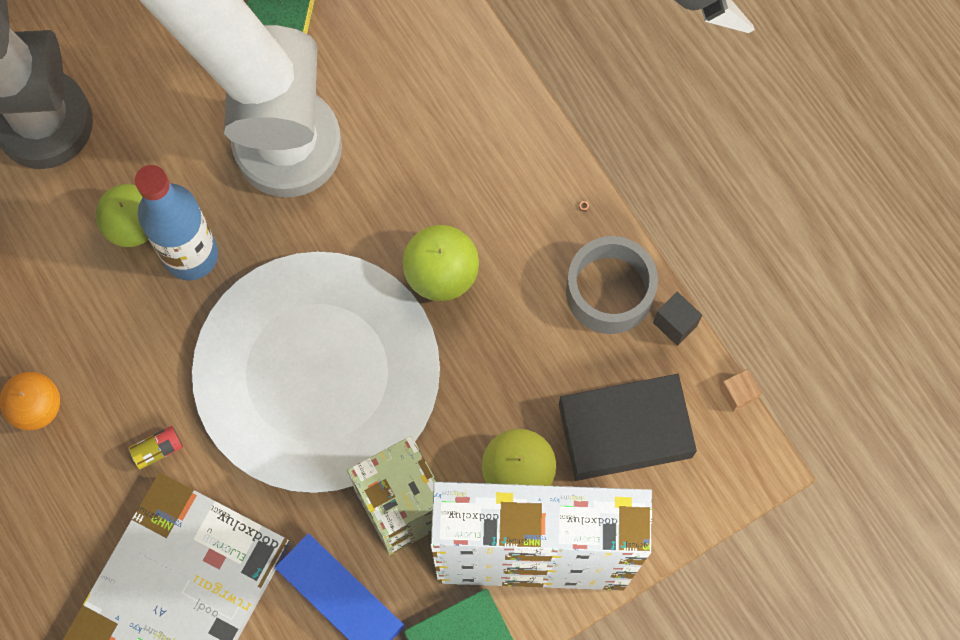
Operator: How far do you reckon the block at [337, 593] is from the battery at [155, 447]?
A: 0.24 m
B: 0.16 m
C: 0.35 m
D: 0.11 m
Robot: A
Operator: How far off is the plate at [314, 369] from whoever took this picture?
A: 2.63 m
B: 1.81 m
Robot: B
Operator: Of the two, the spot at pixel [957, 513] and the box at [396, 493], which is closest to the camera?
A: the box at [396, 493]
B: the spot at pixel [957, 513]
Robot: A
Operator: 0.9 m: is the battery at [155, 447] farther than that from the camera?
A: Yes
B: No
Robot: A
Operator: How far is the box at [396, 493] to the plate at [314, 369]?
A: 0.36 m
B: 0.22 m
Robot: B
